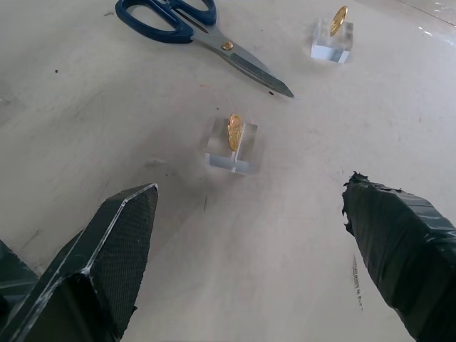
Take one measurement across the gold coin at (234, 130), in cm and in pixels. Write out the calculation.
Actual span ~ 2.3 cm
Opposite edges: (234, 115), (234, 151)
Span in the image = 151 - 115 = 36 px
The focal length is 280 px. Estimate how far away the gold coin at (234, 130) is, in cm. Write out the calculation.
Depth = focal length * actual span / span in the image = 280 * 2.3 / 36 = 17.9 cm
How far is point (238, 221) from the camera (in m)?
0.167
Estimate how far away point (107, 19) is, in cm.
24.1
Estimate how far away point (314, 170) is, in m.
0.186
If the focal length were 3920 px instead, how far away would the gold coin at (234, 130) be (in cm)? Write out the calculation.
Depth = focal length * actual span / span in the image = 3920 * 2.3 / 36 = 250.4 cm
